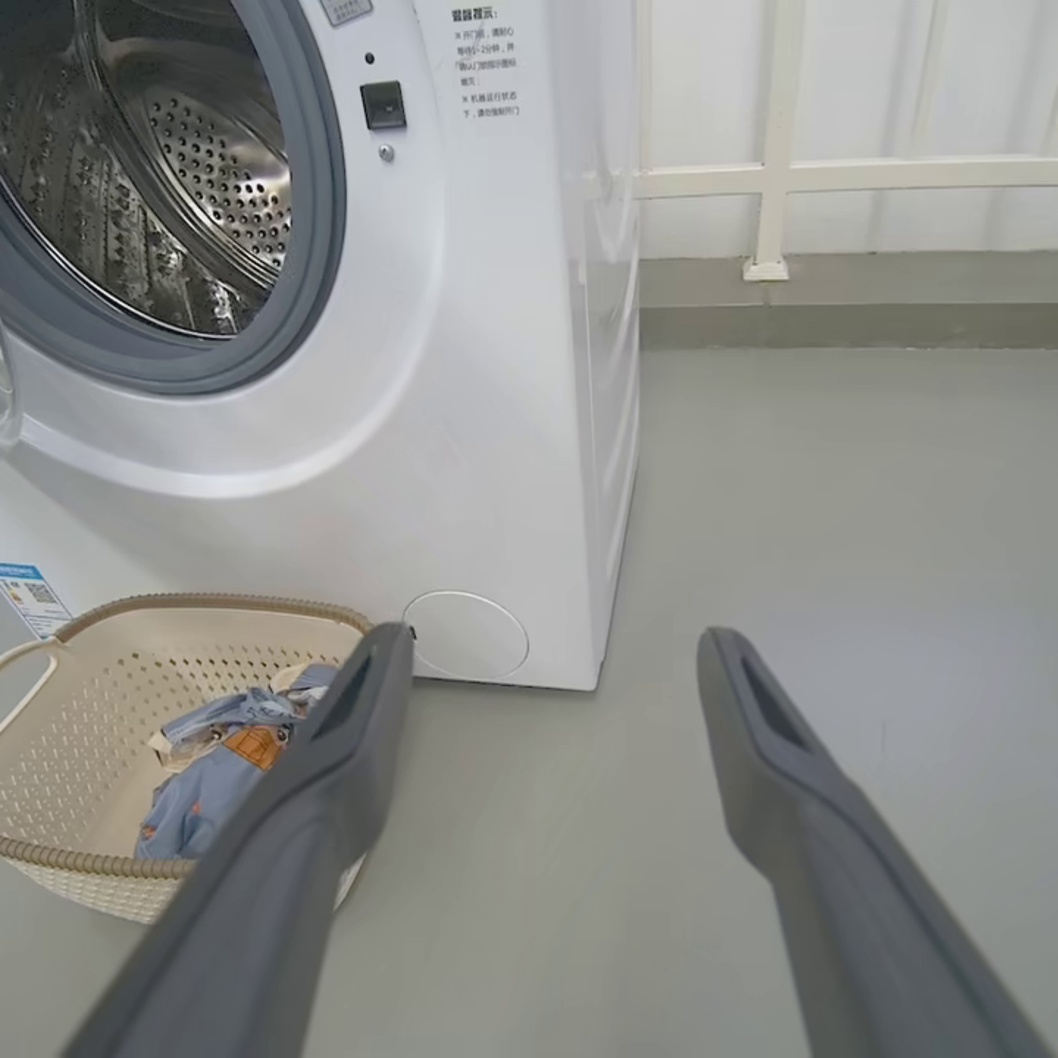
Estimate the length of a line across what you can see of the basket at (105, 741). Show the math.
Physical span ≈ 22.8 cm
Endpoints: (14, 866), (213, 595)
Span in the image = √((213 − 14)² + (866 − 595)²) = 336 px
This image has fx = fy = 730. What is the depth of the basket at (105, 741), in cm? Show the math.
Distance = focal length × physical span ÷ span in the image = 730 × 22.8 ÷ 336 = 49.5 cm
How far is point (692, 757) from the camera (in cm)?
55.3
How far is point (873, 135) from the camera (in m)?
1.006
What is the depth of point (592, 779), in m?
0.548
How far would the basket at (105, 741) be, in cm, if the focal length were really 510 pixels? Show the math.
Distance = focal length × physical span ÷ span in the image = 510 × 22.8 ÷ 336 = 34.6 cm
